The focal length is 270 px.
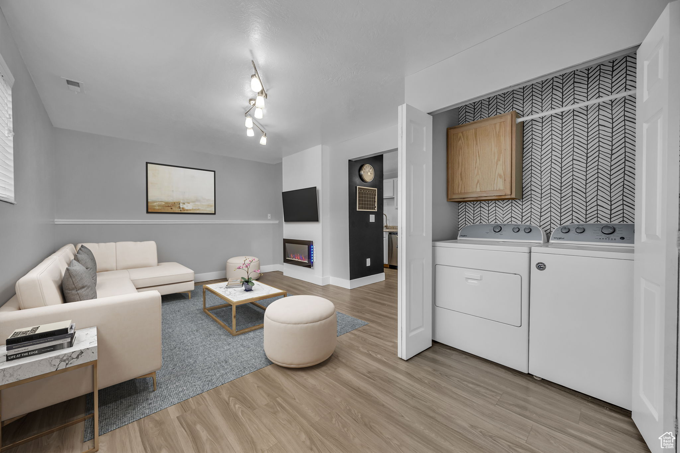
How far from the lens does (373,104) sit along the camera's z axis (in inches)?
120

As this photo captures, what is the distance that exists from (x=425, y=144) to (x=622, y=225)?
1492 mm

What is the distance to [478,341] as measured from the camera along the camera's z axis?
219 cm

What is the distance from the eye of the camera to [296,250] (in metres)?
5.31

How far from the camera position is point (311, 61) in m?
2.21

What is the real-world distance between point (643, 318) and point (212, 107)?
387 cm

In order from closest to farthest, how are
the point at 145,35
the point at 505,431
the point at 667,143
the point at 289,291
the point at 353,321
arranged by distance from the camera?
the point at 667,143
the point at 505,431
the point at 145,35
the point at 353,321
the point at 289,291

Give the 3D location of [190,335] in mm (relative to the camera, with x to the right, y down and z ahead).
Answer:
(-1455, 1067, 2646)

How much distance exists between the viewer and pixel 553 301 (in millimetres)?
1817

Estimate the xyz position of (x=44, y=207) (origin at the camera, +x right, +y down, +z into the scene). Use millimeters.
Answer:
(-3312, -214, 3047)

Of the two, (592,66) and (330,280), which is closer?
(592,66)

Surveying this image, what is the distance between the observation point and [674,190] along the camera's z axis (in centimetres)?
115

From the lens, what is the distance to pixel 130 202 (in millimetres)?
4359

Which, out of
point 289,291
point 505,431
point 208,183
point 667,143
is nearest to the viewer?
point 667,143

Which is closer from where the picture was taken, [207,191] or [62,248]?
[62,248]

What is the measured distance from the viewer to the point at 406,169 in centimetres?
213

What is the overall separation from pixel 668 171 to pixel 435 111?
1.48 metres

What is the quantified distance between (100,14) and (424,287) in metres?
2.96

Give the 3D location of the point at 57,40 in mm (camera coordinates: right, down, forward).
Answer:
(-2002, -1319, 1927)

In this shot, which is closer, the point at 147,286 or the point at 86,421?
the point at 86,421

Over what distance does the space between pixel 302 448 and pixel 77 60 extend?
10.5ft

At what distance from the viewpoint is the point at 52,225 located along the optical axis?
355 centimetres

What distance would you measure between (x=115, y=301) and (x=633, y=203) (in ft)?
11.5
